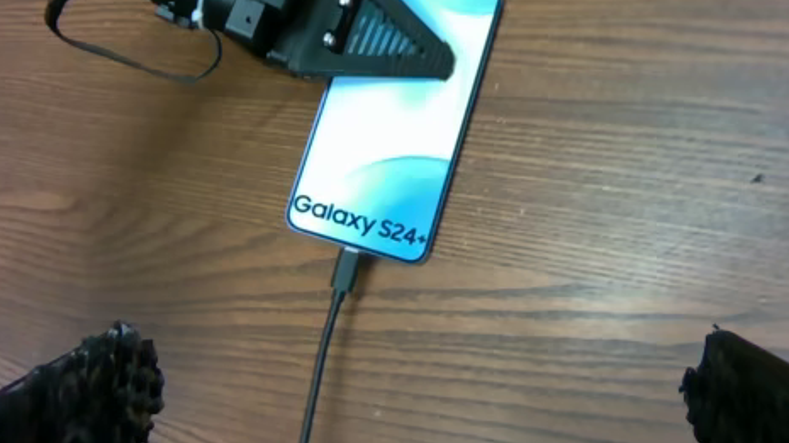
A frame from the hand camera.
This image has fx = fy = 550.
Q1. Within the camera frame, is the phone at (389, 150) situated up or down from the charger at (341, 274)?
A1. Up

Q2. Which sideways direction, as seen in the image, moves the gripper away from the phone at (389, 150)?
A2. Right

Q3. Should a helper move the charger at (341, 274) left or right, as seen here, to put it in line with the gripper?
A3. Right

